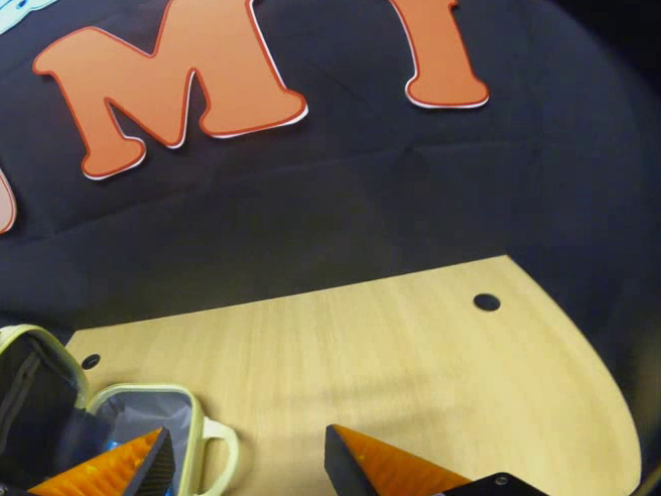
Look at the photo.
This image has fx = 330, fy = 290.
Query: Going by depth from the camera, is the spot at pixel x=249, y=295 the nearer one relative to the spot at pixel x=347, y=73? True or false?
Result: false
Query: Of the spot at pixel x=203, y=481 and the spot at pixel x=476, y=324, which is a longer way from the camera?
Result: spot at pixel x=476, y=324
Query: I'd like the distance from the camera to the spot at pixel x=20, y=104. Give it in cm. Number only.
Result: 29.7
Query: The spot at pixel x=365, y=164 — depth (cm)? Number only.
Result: 51.1
